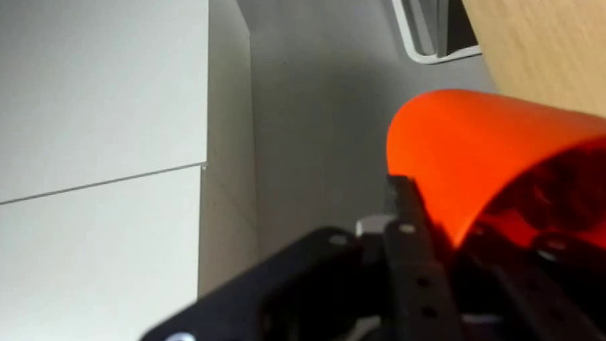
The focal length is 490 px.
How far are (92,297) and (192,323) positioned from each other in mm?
762

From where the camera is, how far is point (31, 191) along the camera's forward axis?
911mm

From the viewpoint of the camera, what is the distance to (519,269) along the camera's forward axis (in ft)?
0.342

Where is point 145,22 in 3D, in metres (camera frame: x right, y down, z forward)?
(-0.361, -0.339, 1.126)

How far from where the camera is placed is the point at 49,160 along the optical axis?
94.4 cm

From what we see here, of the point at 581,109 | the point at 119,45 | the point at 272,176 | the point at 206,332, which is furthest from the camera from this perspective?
the point at 272,176

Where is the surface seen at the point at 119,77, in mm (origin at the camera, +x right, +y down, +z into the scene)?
(-385, -197, 1038)

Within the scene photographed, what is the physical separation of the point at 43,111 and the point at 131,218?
0.364 meters

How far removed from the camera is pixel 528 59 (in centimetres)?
52.0

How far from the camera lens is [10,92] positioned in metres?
1.069

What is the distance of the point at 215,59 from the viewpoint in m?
1.091

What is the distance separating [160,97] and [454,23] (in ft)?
2.610

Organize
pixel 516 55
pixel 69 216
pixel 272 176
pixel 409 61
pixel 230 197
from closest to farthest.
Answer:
pixel 516 55, pixel 69 216, pixel 230 197, pixel 272 176, pixel 409 61

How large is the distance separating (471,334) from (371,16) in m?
1.518

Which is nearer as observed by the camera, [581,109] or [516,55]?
[581,109]

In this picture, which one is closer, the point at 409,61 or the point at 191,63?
the point at 191,63

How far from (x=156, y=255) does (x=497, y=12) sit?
0.610 m

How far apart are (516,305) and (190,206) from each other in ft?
2.550

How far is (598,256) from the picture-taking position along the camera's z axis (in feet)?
0.377

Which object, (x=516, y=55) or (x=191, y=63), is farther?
(x=191, y=63)

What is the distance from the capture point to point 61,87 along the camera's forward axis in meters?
1.052

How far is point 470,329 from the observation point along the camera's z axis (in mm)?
95

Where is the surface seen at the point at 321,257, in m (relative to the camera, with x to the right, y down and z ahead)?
(0.004, 0.021, 0.116)
